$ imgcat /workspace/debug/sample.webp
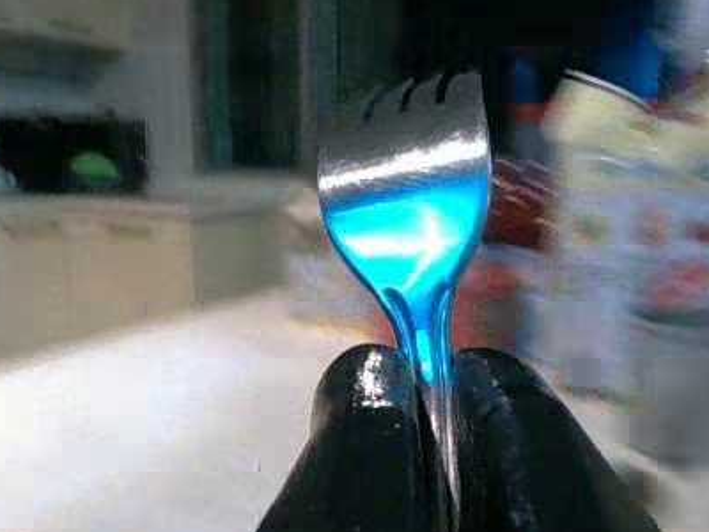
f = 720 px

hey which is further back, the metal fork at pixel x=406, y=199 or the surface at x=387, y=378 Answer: The metal fork at pixel x=406, y=199
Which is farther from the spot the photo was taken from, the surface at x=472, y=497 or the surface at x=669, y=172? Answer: The surface at x=669, y=172
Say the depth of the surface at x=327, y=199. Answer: Approx. 121 mm
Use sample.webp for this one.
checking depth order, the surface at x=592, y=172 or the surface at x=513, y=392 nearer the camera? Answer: The surface at x=513, y=392
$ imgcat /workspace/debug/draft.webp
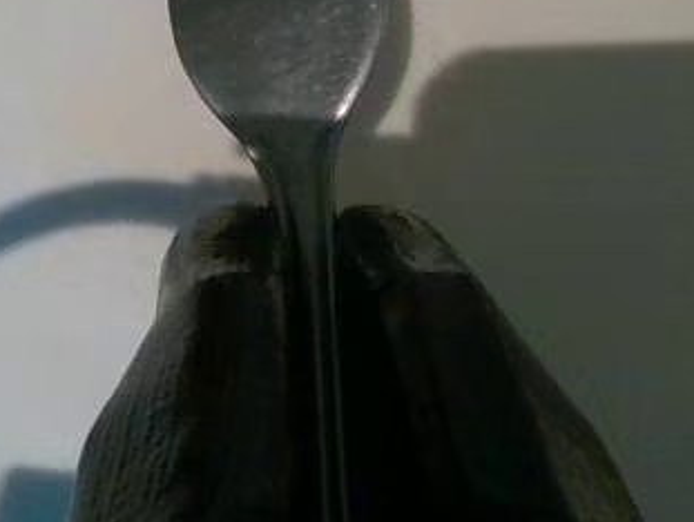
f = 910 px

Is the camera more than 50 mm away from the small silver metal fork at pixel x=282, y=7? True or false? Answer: True
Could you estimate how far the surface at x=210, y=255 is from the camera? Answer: Approx. 94 mm
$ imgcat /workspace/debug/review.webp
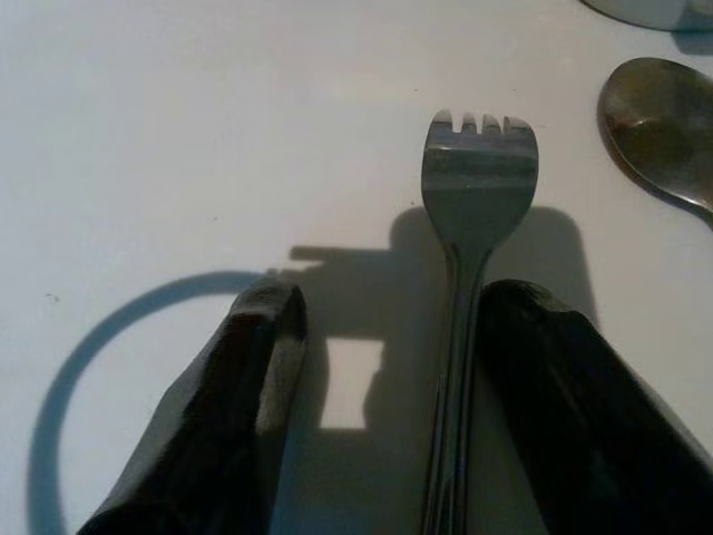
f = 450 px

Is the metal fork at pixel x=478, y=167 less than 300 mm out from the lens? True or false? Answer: True
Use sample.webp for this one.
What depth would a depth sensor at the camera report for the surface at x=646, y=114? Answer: Approx. 532 mm
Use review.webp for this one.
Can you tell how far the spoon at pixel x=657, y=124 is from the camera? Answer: Approx. 135 mm
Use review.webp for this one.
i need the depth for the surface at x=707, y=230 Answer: Approx. 122 mm
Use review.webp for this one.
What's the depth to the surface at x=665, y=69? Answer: Approx. 145 mm
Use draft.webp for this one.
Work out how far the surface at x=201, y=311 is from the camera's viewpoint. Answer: Approx. 75 mm
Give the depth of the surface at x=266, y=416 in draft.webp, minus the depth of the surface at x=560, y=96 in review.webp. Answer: -73 mm
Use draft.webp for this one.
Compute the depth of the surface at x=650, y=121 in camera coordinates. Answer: Approx. 121 mm
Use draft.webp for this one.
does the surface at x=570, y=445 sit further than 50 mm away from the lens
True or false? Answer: True
